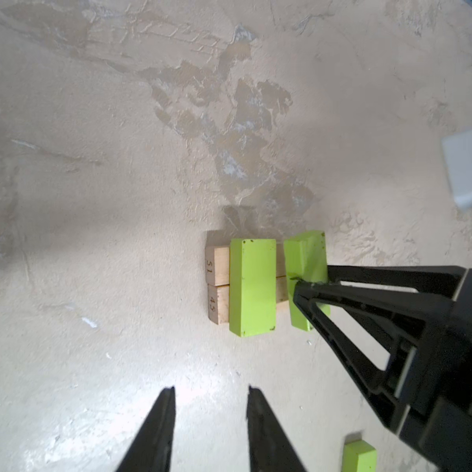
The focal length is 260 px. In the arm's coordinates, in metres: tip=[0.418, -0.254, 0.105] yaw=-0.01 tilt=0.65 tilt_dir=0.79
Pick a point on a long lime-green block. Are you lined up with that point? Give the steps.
Long lime-green block: at (359, 453)
Going straight down, the gripper lands at: (145, 310)
Gap right in the picture ≈ 0.200 m
Gap up in the picture ≈ -0.155 m
Picture right, in the arm's axes = (cos(yaw), sin(yaw)) = (cos(-0.01), sin(-0.01)) = (1.000, -0.010)
Picture up, in the arm's axes = (-sin(yaw), cos(yaw)) = (0.010, 1.000)
Move = gap right · picture right + gap up · picture up = 0.200 · (1.000, -0.010) + (-0.155) · (0.010, 1.000) = (0.198, -0.157) m
Goal = tip + move = (0.418, -0.254) + (0.198, -0.157) = (0.616, -0.411) m
Length of the move = √(0.198² + (-0.157)²) = 0.253 m
Lined up (within 0.02 m)? 0.253 ≥ 0.02, so no
